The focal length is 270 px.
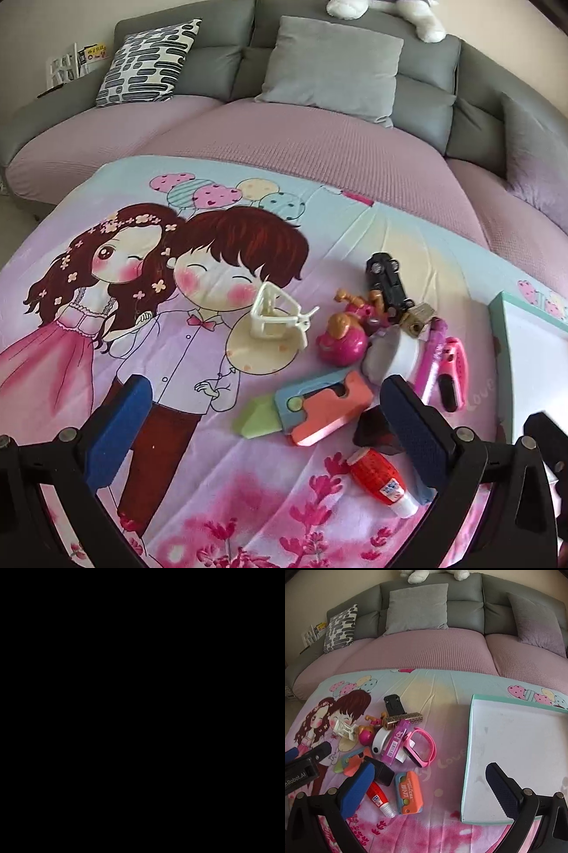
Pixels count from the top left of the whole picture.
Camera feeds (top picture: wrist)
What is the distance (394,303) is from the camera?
0.237 meters

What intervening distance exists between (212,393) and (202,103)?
0.901m

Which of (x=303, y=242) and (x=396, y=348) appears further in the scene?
(x=303, y=242)

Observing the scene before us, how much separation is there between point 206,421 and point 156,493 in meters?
0.072

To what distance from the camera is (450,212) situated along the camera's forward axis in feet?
1.399

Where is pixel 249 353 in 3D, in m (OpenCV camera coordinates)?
(-0.028, 0.058, 0.216)

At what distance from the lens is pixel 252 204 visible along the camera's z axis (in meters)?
0.323

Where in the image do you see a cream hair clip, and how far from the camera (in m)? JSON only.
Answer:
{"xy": [273, 317], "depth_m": 0.189}

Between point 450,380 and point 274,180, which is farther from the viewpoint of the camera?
point 274,180

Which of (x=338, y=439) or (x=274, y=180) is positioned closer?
(x=338, y=439)

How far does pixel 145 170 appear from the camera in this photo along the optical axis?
0.366 m

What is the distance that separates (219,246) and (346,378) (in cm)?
17.9

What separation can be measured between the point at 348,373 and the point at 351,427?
4.4 cm

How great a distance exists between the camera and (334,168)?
0.437 metres

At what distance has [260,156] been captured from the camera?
44.0cm

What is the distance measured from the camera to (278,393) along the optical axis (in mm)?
182

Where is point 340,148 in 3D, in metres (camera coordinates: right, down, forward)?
(0.118, -0.275, 0.488)

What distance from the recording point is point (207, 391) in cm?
18.9
